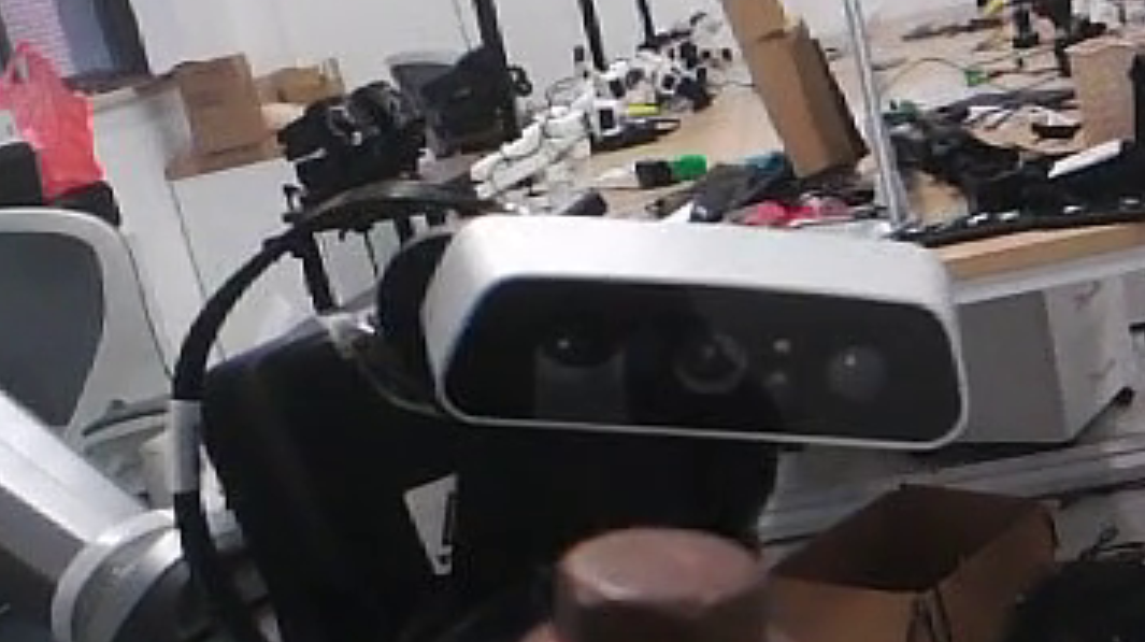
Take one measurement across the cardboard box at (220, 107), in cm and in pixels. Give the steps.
Physical size ≈ 26.0 cm
Edge pixels: (207, 64), (233, 150)
Size in pixels = √((233 - 207)² + (150 - 64)²) = 90 px
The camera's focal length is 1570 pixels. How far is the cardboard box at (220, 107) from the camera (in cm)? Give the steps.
Distance from the camera = focal length × physical size / size in pixels = 1570 × 26.0 / 90 = 453.6 cm
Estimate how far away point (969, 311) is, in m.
3.146
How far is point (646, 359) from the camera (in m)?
0.214
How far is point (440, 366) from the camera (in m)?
0.214
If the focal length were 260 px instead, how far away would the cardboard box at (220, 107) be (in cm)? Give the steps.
Distance from the camera = focal length × physical size / size in pixels = 260 × 26.0 / 90 = 75.1 cm
